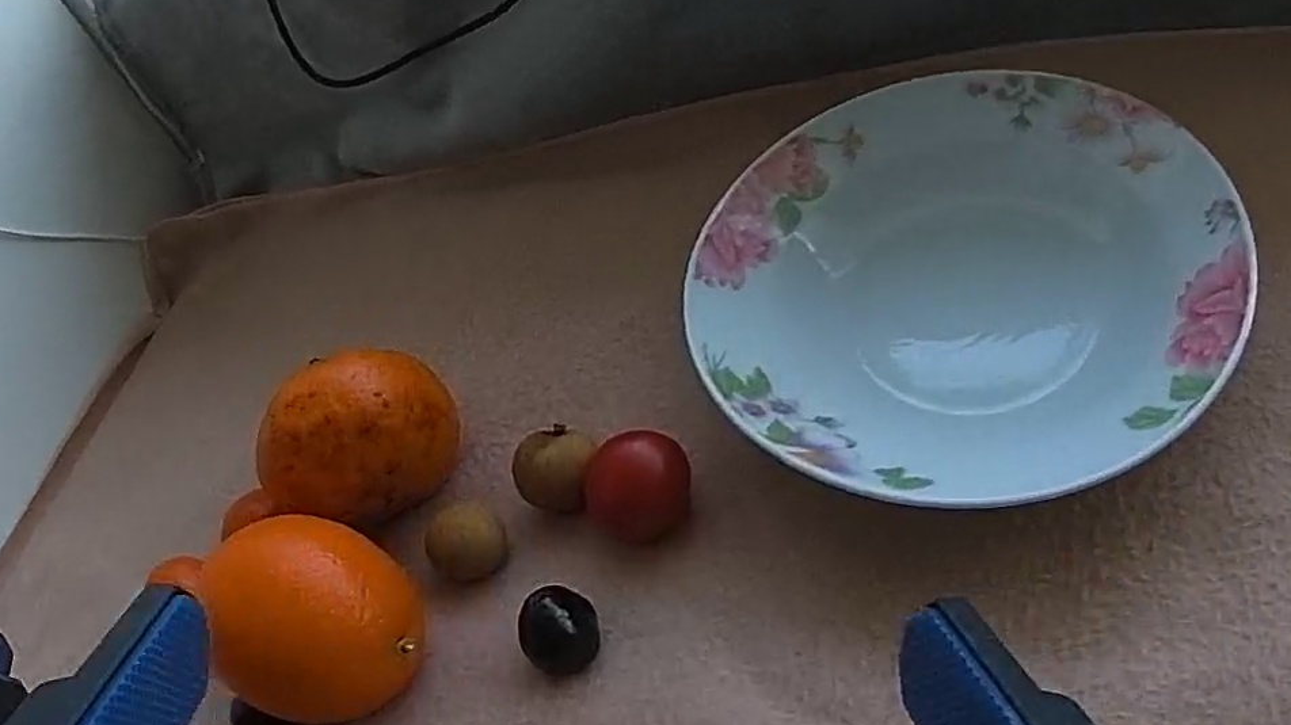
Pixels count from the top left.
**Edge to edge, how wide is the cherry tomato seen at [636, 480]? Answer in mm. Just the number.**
31

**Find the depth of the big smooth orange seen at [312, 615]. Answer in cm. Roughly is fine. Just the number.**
22

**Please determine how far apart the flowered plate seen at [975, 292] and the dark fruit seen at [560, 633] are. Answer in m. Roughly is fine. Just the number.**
0.16

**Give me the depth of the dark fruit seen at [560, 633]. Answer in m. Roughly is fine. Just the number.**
0.22

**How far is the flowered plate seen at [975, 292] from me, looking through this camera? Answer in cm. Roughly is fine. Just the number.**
24

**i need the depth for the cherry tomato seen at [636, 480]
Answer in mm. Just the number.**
236

